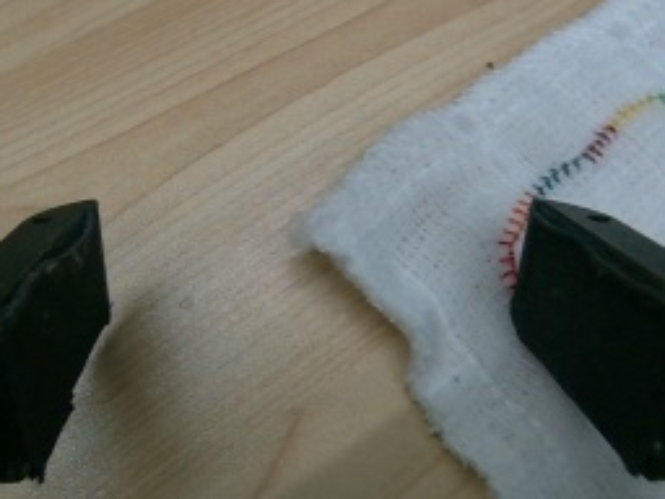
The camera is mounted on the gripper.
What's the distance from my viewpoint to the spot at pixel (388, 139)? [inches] 4.8 inches
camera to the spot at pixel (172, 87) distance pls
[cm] 12.7 centimetres
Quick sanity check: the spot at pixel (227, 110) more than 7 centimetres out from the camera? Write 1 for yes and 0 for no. 1
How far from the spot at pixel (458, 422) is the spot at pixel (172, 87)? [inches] 3.7 inches
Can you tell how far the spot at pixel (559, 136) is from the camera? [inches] 5.0 inches
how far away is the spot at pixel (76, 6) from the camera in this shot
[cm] 13.7 centimetres
